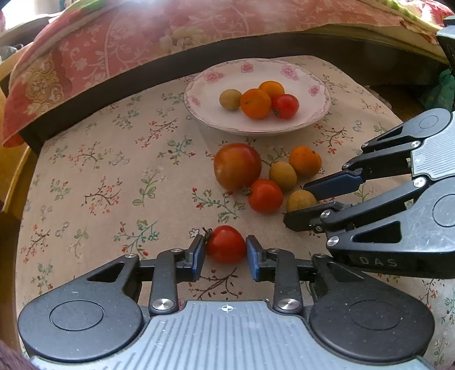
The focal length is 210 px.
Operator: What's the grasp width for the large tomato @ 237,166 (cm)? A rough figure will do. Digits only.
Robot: 4
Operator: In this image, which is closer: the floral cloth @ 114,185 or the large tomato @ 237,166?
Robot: large tomato
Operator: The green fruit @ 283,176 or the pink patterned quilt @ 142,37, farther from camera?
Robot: pink patterned quilt
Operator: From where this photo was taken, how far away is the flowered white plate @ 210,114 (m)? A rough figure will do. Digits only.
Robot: 0.25
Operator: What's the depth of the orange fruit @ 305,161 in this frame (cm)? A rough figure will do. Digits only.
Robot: 18
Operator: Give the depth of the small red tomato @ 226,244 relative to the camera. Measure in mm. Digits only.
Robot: 144
